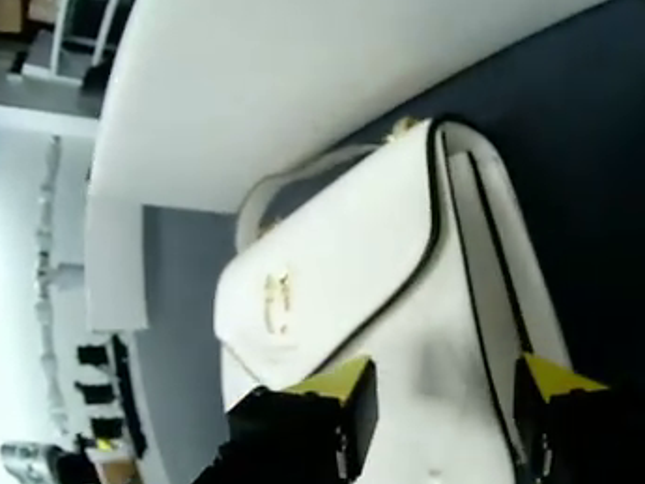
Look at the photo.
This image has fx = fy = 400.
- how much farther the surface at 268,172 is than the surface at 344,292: 0.150 m
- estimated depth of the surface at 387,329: 0.124 m
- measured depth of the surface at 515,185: 0.148 m
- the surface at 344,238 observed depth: 0.142 m
